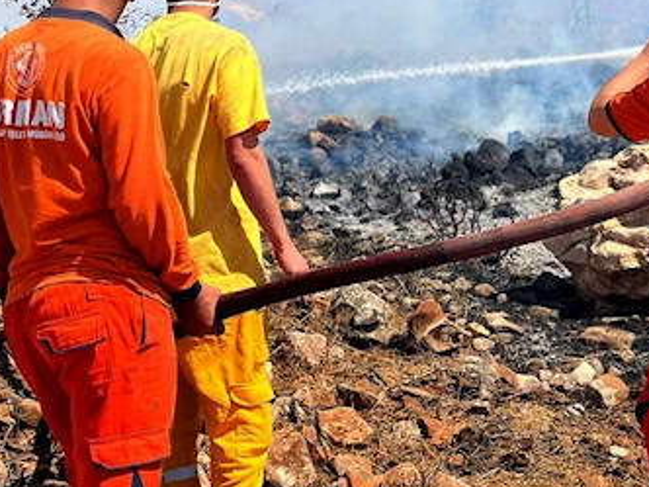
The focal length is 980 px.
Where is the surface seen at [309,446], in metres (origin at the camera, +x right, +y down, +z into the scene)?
(-0.05, 0.82, 4.11)

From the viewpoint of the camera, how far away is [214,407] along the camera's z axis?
9.66 feet

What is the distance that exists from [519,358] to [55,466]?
108 inches

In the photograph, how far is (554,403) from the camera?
4.79 meters

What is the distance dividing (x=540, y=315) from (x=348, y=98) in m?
17.2

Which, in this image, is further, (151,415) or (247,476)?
(247,476)

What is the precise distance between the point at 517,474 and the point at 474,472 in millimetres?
183

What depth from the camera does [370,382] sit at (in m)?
5.02

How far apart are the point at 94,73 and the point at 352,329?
3.72m

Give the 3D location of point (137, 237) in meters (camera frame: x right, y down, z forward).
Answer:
(-0.42, -0.02, 2.34)

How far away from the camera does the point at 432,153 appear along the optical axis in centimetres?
1237

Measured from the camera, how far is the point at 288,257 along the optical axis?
2967 millimetres

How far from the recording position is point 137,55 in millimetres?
2329

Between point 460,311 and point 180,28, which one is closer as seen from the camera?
point 180,28

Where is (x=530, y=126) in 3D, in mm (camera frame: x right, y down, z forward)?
(3902, -2214, 18162)

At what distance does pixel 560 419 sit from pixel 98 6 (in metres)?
3.03

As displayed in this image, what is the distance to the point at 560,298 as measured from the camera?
21.9 ft

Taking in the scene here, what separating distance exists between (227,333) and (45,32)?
3.30ft

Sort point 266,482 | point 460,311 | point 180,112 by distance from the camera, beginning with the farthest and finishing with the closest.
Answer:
1. point 460,311
2. point 266,482
3. point 180,112

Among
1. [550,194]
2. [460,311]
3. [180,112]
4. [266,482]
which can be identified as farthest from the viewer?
[550,194]

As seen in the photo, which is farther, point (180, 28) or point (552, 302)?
point (552, 302)

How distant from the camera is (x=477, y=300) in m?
6.75

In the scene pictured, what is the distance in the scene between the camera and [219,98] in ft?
9.27
